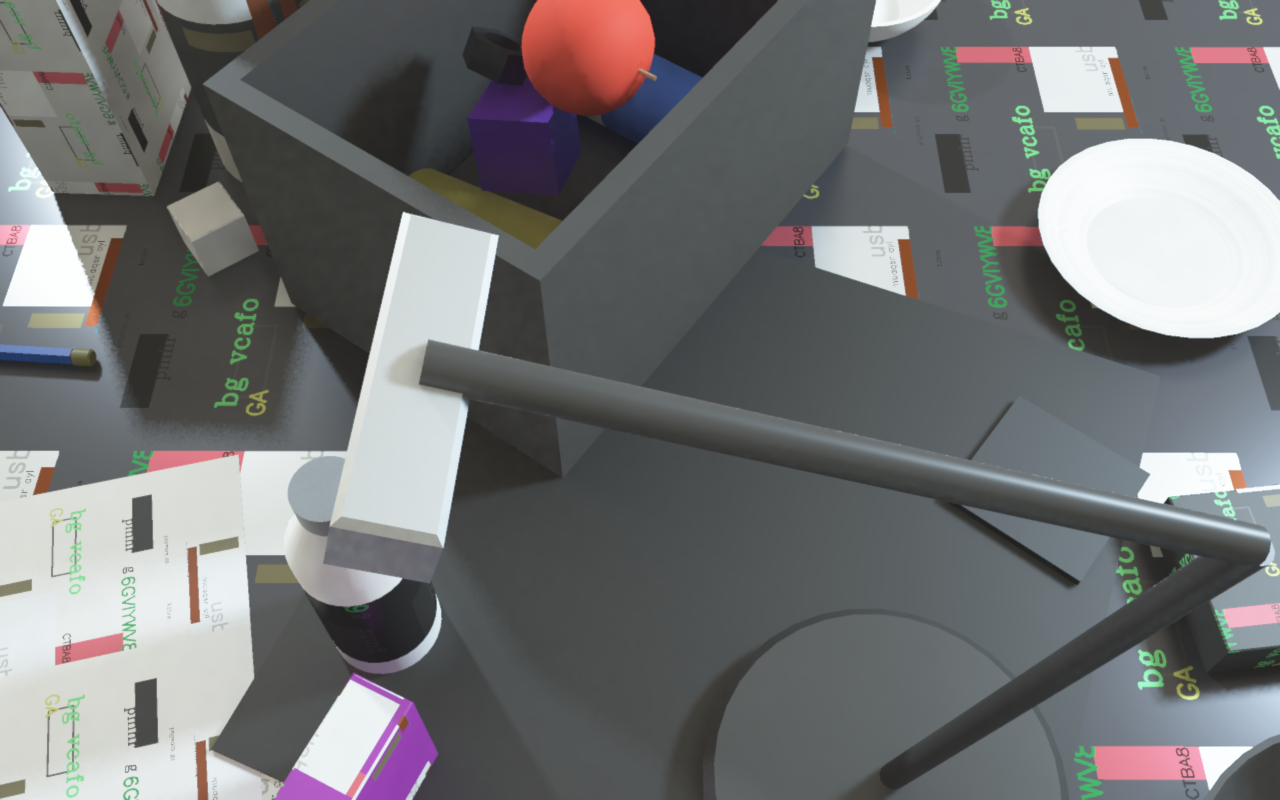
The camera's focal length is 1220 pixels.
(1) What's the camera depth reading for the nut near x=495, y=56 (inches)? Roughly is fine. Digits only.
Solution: 25
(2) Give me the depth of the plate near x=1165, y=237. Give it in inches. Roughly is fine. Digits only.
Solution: 29
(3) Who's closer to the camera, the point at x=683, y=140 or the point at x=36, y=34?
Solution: point at x=683, y=140
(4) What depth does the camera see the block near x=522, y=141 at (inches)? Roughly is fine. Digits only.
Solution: 25
